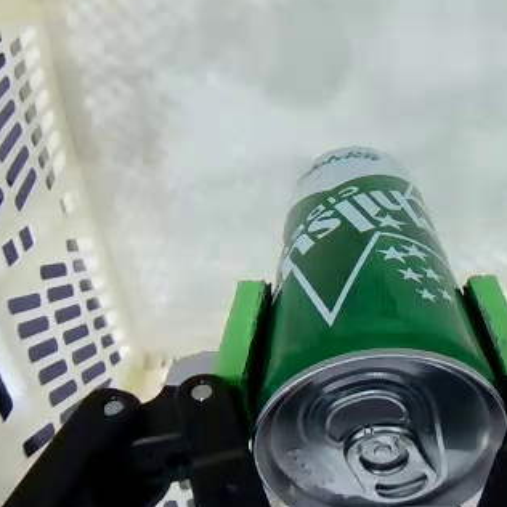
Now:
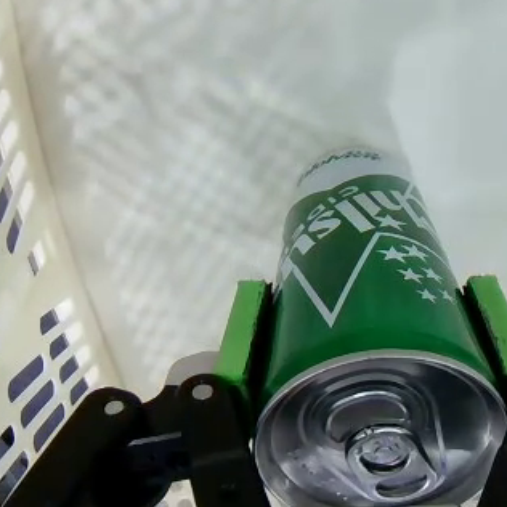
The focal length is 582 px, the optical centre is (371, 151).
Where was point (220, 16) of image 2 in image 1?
[184, 33]
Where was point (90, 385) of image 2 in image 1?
[106, 309]
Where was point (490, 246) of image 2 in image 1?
hidden
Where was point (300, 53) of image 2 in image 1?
[238, 53]
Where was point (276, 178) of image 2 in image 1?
[231, 142]
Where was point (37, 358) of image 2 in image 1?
[64, 266]
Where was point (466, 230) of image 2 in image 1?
hidden
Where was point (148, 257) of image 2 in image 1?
[147, 209]
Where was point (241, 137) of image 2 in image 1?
[205, 114]
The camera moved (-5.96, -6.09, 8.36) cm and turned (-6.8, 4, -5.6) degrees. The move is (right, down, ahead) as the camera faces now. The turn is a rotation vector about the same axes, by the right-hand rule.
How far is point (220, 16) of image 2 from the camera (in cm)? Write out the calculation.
Match in image 1: (184, 33)
Lens distortion: too large to triangulate
Estimated depth ≈ 19.9 cm
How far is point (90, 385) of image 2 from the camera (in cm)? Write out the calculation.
Match in image 1: (106, 309)
Lens distortion: too large to triangulate
Estimated depth ≈ 21.3 cm
